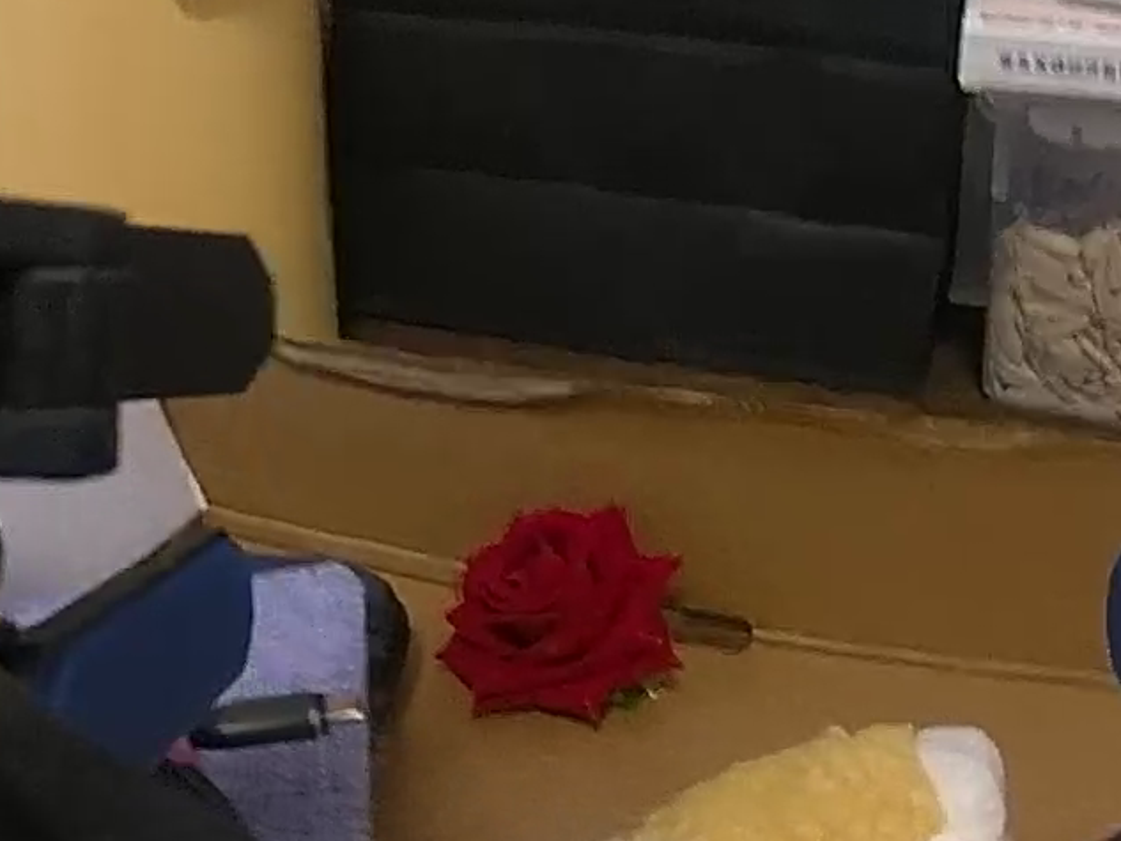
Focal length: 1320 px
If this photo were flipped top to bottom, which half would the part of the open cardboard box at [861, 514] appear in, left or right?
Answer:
right
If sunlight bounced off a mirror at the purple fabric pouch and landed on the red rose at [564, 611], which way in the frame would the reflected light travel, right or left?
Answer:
right
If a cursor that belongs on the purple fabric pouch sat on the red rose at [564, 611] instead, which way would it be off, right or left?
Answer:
right
